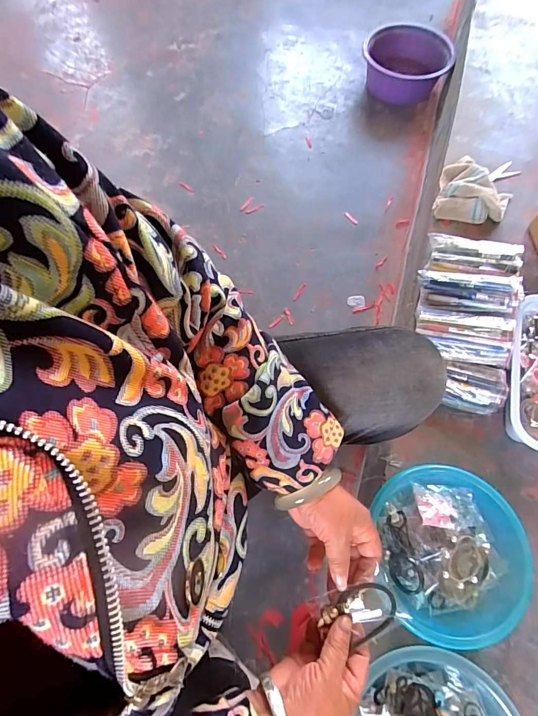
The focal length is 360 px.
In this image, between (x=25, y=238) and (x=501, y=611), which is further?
(x=501, y=611)

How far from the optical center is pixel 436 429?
0.648m

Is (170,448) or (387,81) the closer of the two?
(170,448)

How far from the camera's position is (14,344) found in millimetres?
155

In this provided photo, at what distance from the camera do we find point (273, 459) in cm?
34.9

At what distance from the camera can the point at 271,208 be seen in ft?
3.506

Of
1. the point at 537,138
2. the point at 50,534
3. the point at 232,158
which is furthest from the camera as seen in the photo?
the point at 232,158

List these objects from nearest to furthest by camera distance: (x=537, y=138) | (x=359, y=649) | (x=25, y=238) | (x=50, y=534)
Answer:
1. (x=50, y=534)
2. (x=25, y=238)
3. (x=359, y=649)
4. (x=537, y=138)

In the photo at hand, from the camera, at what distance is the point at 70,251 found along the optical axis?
6.50 inches

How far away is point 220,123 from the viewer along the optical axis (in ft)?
4.011

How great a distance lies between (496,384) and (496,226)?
418 millimetres

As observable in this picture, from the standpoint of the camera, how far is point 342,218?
3.451 feet

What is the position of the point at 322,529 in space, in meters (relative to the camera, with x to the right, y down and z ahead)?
(0.052, 0.169, 0.357)

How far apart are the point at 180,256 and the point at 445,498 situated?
52.7 cm

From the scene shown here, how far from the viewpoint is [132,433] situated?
0.617ft

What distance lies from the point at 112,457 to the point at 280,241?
93.1 cm

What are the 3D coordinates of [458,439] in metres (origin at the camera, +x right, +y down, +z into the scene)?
(0.333, 0.143, 0.640)

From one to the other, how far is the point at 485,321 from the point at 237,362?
1.581ft

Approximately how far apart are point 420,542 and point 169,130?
4.521ft

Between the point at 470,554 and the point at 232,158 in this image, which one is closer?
the point at 470,554

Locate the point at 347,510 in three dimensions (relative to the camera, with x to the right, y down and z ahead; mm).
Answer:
(77, 149, 356)

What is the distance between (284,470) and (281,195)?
94.3cm

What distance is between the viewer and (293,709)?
305 millimetres
